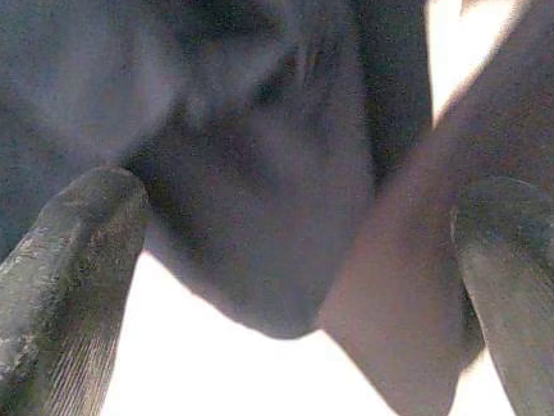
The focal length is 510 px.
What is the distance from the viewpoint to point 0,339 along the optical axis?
58 mm

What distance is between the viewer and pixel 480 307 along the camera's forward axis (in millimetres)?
95

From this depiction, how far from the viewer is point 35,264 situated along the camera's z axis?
0.06 m

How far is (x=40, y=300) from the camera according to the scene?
2.40 inches

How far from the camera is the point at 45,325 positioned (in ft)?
0.20

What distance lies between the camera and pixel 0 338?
5.8 cm

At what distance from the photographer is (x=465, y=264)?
10.1cm

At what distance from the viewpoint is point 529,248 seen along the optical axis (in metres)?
0.08
